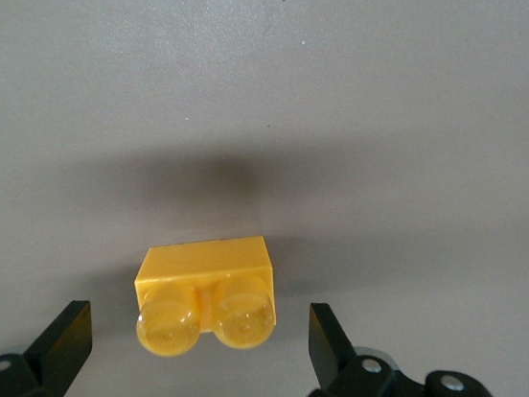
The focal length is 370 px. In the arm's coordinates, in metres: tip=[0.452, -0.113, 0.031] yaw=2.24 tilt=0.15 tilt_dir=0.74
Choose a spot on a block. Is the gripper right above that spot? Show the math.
Block: at (210, 286)
Spot straight below the gripper: (202, 311)
Error right in the image ≈ 0.004 m
Error up in the image ≈ 0.008 m
Image right, in the arm's axes = (cos(yaw), sin(yaw)) = (cos(2.24), sin(2.24)) = (-0.620, 0.784)
Image up, in the arm's axes = (-sin(yaw), cos(yaw)) = (-0.784, -0.620)
Move = error right * image right + error up * image up = 0.004 * (-0.620, 0.784) + 0.008 * (-0.784, -0.620) = (-0.009, -0.002) m
New position = tip + move = (0.452, -0.113) + (-0.009, -0.002) = (0.443, -0.115) m
Length of the move = sqrt((-0.009)^2 + (-0.002)^2) = 0.009 m
Lined up (within 0.02 m)? 0.009 < 0.02, so yes
